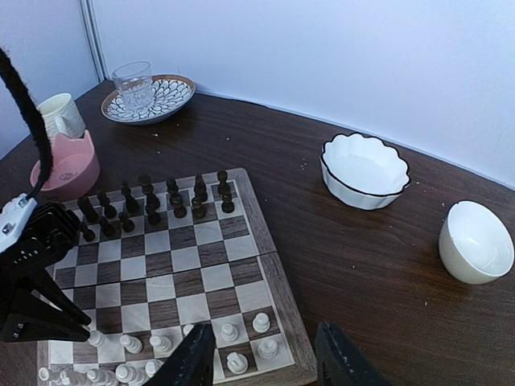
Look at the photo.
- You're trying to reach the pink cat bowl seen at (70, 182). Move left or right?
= left
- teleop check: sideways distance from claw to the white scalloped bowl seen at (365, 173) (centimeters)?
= 16.3 right
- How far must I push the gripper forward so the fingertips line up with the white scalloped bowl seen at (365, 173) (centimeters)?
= 32.9
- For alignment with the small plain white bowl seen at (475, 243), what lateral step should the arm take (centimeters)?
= 30.4 right
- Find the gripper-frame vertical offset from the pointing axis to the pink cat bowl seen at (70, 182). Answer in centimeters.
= 3.8 down
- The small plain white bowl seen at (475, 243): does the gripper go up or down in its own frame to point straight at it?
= down
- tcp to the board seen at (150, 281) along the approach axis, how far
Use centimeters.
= 13.9
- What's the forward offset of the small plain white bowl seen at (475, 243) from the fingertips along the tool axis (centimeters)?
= 18.7
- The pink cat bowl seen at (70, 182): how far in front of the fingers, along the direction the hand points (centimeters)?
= 25.2
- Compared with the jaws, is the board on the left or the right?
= left
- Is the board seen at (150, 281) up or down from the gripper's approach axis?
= down
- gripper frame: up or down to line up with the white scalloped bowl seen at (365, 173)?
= down
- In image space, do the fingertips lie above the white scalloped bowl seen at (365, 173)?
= no
